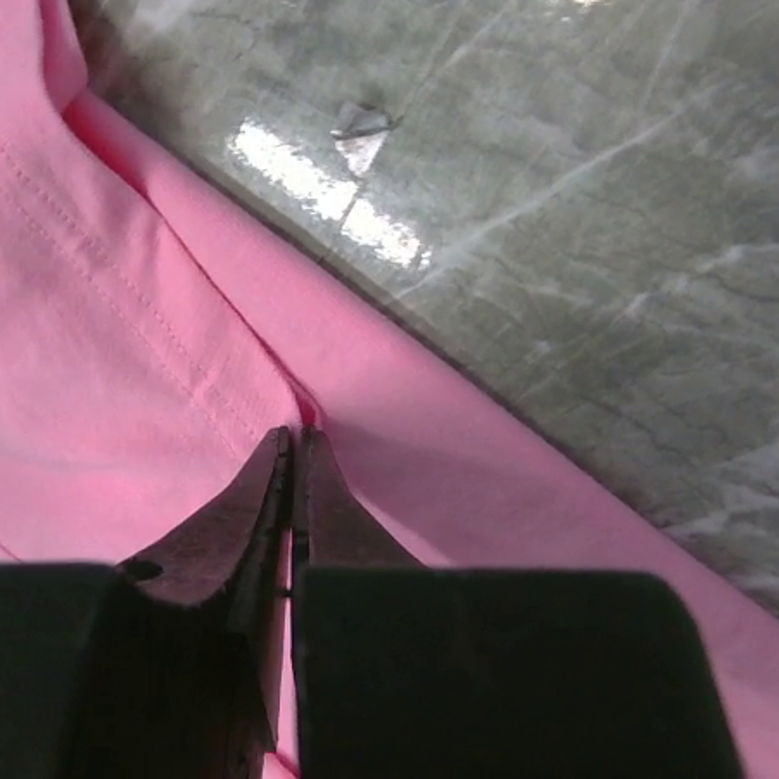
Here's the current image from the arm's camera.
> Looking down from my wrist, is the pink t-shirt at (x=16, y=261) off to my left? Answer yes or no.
Yes
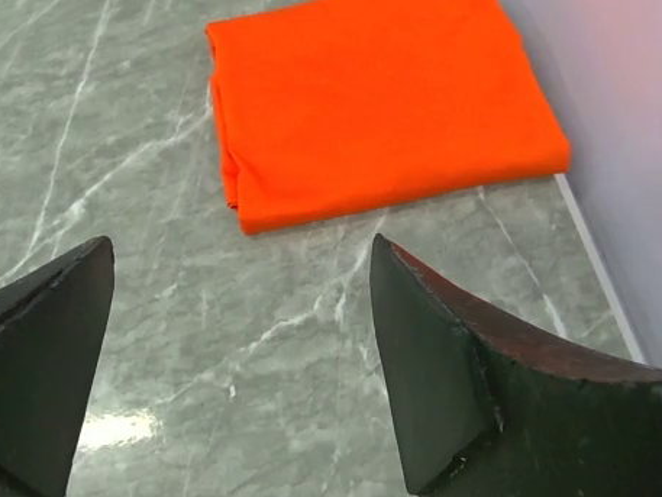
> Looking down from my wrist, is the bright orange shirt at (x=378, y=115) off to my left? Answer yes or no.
No
